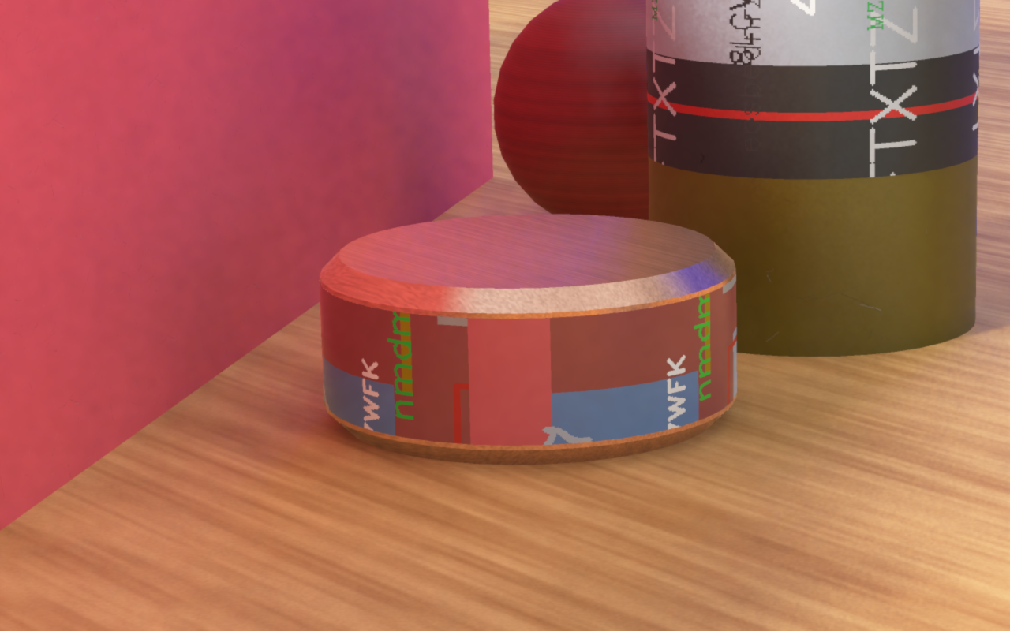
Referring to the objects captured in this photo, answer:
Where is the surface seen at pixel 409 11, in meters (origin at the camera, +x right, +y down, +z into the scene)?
(-0.026, -0.082, 0.781)

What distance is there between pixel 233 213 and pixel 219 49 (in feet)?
0.123

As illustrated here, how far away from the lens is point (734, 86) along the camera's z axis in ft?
2.080

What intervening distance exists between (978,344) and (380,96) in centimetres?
18.7

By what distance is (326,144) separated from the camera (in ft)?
2.333

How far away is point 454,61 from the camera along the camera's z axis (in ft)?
2.720

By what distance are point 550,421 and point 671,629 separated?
0.320ft

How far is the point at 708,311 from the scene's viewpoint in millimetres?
568

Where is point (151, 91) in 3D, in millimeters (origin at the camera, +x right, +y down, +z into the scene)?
(-73, -46, 593)

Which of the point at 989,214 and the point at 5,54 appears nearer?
the point at 5,54

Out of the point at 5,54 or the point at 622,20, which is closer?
the point at 5,54

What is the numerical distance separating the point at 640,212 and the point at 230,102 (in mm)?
159

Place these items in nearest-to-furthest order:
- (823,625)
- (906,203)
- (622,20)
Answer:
1. (823,625)
2. (906,203)
3. (622,20)

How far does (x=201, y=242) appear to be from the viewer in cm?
62.5

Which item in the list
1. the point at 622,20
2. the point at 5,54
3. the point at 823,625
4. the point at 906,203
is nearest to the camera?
the point at 823,625

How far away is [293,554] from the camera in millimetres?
506

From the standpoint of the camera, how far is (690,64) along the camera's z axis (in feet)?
2.103

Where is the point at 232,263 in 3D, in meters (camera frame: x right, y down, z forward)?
(-0.061, -0.012, 0.645)

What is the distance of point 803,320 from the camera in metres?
0.640

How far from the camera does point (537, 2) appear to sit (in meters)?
1.332

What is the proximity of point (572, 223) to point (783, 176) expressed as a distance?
51 mm

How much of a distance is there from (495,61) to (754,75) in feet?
1.679
